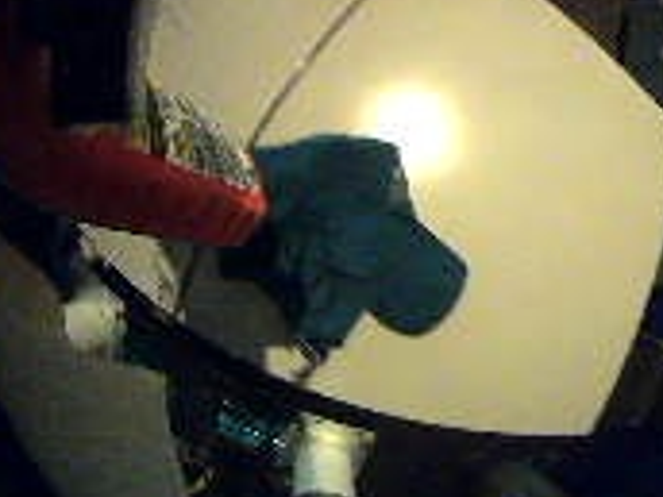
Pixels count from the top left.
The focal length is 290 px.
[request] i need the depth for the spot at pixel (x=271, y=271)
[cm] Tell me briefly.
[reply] The spot at pixel (x=271, y=271) is at a depth of 39 centimeters.
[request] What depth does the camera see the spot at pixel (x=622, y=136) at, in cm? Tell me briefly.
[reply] From where the picture was taken, the spot at pixel (x=622, y=136) is about 34 centimeters away.
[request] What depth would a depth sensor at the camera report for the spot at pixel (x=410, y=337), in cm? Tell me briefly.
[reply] The distance between the lens and the spot at pixel (x=410, y=337) is 43 centimeters.
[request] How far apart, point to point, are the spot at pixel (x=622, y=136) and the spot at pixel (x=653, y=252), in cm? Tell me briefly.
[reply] The distance from the spot at pixel (x=622, y=136) to the spot at pixel (x=653, y=252) is 29 centimeters.
